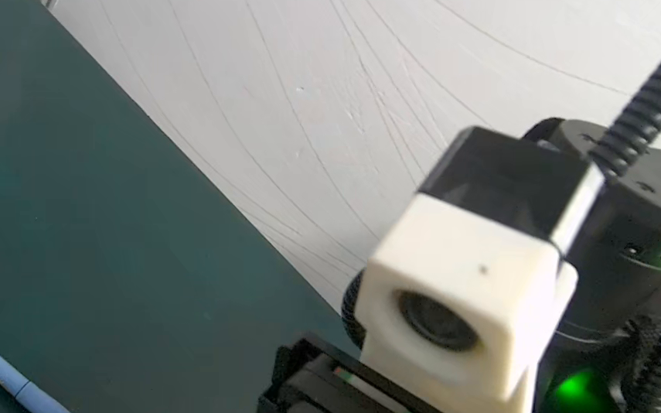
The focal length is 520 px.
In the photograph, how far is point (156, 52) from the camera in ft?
2.39

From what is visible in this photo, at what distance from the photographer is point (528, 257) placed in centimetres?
10.4

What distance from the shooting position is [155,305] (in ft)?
1.43

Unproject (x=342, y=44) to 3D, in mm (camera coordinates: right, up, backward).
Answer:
(6, 186, -675)

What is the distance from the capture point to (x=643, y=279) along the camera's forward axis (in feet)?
0.62

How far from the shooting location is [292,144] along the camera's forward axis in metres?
0.71

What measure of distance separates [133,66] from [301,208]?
1.036 ft

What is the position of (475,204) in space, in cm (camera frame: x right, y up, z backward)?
(2.8, 0.0, -11.3)

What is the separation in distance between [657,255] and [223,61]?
24.26 inches

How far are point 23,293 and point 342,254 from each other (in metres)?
0.45

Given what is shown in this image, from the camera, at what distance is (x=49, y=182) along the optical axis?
0.44 metres

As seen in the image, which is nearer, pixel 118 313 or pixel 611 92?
pixel 118 313

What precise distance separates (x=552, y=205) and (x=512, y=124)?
570 mm

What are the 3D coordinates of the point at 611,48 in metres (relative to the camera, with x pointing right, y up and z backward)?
(0.282, 0.151, -0.622)

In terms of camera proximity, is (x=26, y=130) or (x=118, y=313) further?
(x=26, y=130)

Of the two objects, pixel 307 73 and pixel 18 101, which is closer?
pixel 18 101

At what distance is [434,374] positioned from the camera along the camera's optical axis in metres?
0.12

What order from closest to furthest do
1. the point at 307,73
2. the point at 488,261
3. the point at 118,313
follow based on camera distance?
1. the point at 488,261
2. the point at 118,313
3. the point at 307,73

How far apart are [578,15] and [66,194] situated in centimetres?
55.4

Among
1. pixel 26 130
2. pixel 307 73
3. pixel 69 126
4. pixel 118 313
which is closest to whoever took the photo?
pixel 118 313

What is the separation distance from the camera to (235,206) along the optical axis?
2.229 feet

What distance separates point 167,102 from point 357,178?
0.29 meters

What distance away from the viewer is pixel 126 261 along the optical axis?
1.465 ft
